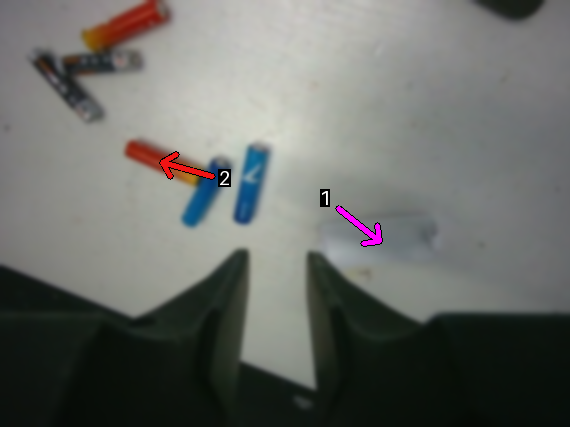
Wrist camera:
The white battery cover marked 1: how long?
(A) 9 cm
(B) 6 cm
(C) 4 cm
B

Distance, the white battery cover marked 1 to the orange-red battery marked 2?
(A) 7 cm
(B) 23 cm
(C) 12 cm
C

